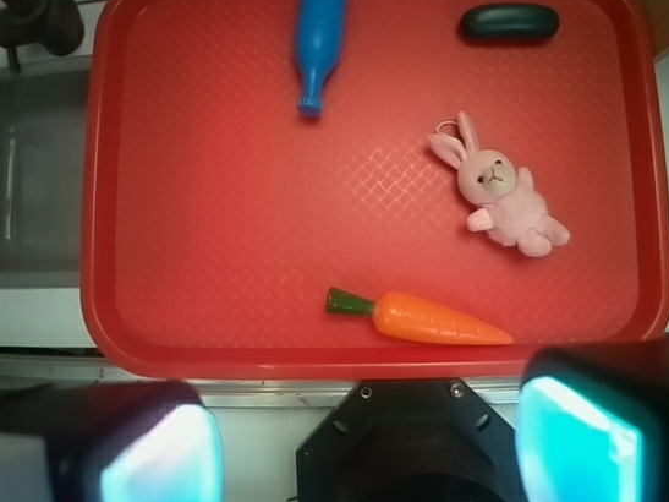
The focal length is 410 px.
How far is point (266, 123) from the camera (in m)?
0.299
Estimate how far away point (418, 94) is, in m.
0.300
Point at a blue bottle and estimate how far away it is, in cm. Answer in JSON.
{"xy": [319, 27], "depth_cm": 27.8}
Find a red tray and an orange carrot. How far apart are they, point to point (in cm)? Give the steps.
Red tray: at (366, 192), depth ~ 29.5 cm
Orange carrot: at (422, 316), depth ~ 27.0 cm
Gap in the image plane ~ 9.4 cm
Depth gap = 29.5 - 27.0 = 2.5 cm
Distance = sqrt(gap in the image plane**2 + depth gap**2) = sqrt(9.4**2 + 2.5**2) = 9.7 cm
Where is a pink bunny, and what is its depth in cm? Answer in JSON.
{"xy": [499, 186], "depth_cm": 27.2}
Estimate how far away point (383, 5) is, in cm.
30.5
